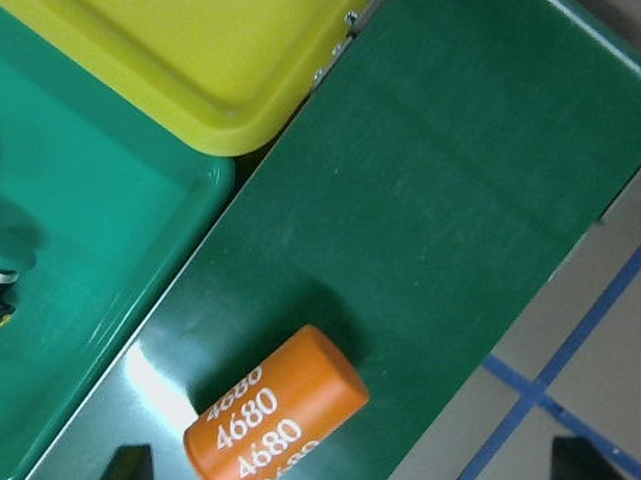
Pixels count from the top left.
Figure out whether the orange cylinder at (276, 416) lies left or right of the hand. left
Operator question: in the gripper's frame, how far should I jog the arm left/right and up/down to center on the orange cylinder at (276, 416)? left by 0.022 meters, down by 0.041 meters
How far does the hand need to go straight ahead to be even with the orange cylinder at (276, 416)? 0.119 meters
